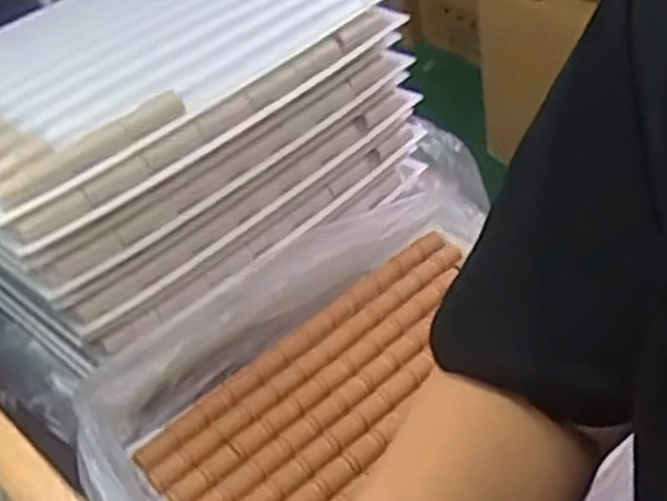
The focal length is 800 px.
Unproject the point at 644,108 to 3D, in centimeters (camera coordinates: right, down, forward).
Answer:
(9.0, -4.1, 22.7)

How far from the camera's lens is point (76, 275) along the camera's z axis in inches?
27.50

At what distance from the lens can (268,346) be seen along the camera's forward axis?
0.87 m

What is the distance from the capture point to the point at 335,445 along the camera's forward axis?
2.386ft

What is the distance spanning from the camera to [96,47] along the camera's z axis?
837mm

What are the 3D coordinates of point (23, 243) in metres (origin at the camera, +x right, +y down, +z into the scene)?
(-0.239, -0.004, 0.658)

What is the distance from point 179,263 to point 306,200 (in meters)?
0.16

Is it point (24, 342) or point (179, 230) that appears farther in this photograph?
point (24, 342)

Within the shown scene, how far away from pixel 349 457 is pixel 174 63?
0.40 metres

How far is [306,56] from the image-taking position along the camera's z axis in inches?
30.95

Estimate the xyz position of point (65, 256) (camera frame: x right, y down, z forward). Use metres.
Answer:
(-0.216, 0.007, 0.685)

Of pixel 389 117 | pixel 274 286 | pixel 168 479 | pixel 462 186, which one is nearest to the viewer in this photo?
pixel 168 479

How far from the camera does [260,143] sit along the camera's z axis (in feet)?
2.58

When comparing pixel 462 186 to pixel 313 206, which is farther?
pixel 462 186

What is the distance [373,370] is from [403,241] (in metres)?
0.18

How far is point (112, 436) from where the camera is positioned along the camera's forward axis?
0.70 metres

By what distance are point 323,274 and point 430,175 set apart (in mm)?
214

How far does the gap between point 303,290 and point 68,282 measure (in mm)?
252

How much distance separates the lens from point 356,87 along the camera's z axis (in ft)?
2.79

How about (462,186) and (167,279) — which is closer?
(167,279)

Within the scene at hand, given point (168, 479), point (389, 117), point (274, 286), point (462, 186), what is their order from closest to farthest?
point (168, 479) → point (274, 286) → point (389, 117) → point (462, 186)

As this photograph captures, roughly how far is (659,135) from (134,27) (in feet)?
2.35

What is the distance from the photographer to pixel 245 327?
0.82m
